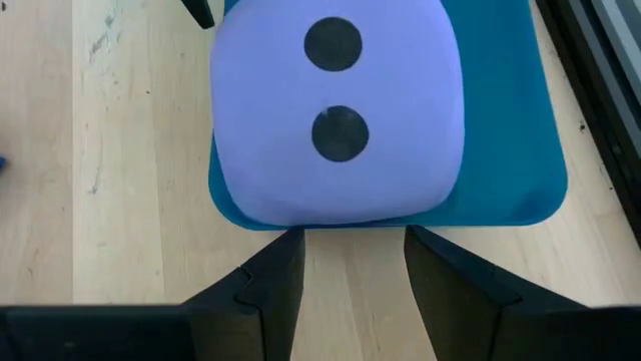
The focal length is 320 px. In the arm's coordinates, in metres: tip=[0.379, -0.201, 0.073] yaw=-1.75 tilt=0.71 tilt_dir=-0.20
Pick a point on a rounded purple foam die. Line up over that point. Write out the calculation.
Rounded purple foam die: pixel (340, 111)
Spot straight below the gripper: (353, 237)
Gap right in the image ≈ -0.005 m
Gap up in the image ≈ 0.029 m
Image right, in the arm's axes = (cos(yaw), sin(yaw)) = (cos(-1.75), sin(-1.75)) = (-0.178, -0.984)
Image up, in the arm's axes = (-sin(yaw), cos(yaw)) = (0.984, -0.178)
Move = gap right * image right + gap up * image up = -0.005 * (-0.178, -0.984) + 0.029 * (0.984, -0.178) = (0.029, 0.000) m
Goal = tip + move = (0.379, -0.201) + (0.029, 0.000) = (0.408, -0.201) m
Distance to move = sqrt(0.029^2 + 0.000^2) = 0.029 m
Lined up already (within 0.02 m)? 0.029 >= 0.02, so no
